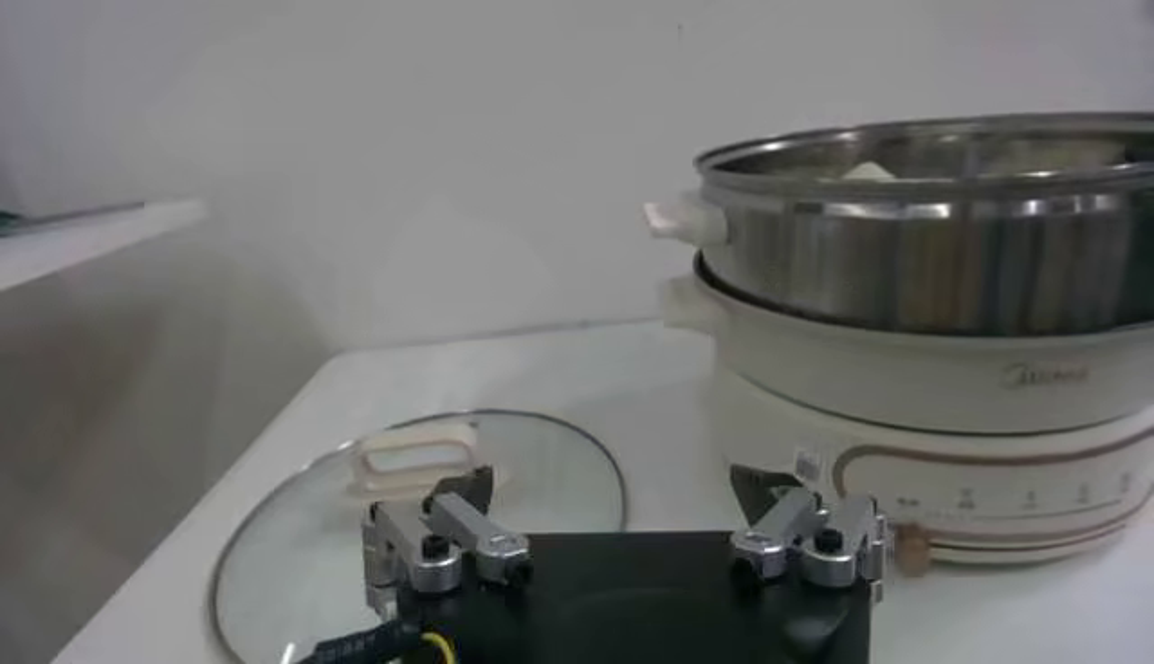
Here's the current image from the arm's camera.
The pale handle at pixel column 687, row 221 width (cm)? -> 5.0 cm
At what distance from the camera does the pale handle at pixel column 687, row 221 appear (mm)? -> 360 mm
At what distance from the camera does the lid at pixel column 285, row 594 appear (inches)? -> 14.6 in
